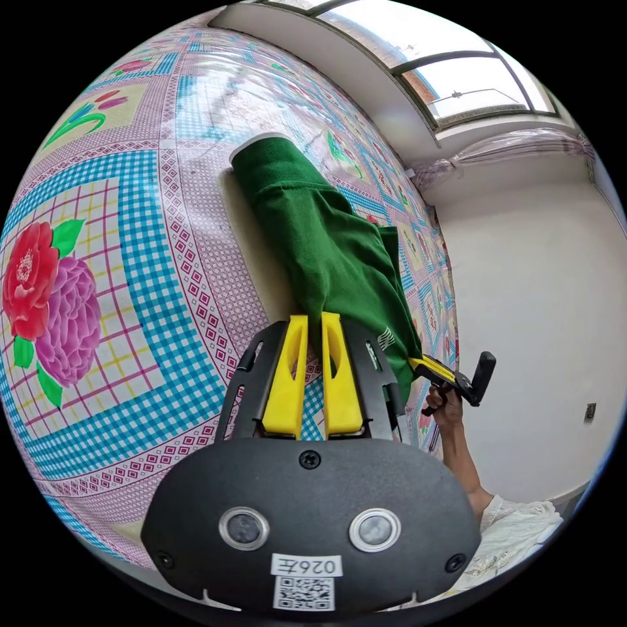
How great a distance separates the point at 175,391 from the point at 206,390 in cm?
2.7

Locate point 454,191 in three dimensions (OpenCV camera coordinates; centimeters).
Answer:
(132.5, -121.7, 119.1)

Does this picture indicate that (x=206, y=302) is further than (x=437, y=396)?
No

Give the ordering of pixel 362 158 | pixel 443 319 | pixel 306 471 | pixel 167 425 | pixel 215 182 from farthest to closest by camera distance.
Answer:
pixel 443 319
pixel 362 158
pixel 215 182
pixel 167 425
pixel 306 471

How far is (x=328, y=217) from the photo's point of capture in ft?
0.712

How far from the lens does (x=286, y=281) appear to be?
19.7cm

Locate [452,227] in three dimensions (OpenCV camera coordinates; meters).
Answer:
(1.189, -0.792, 1.208)

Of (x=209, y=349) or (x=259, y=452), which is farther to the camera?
(x=209, y=349)

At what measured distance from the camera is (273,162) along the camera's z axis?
14.0 centimetres

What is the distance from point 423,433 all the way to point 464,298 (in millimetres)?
1027

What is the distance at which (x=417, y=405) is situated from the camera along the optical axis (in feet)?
1.410

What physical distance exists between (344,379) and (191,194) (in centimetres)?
20.2

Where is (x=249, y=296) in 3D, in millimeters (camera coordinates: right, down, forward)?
(-63, -21, 168)

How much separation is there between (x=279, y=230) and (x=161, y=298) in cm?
11.7

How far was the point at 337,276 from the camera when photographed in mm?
212

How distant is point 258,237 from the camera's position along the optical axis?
0.588ft

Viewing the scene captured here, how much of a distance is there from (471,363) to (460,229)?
1.091 metres

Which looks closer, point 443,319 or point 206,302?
point 206,302

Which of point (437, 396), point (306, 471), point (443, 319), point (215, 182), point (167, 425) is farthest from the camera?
point (443, 319)

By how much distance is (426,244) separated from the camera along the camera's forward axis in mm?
825

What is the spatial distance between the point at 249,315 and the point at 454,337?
1.276 m

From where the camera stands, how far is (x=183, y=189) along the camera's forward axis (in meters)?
0.120

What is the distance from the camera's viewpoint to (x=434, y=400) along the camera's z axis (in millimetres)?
332
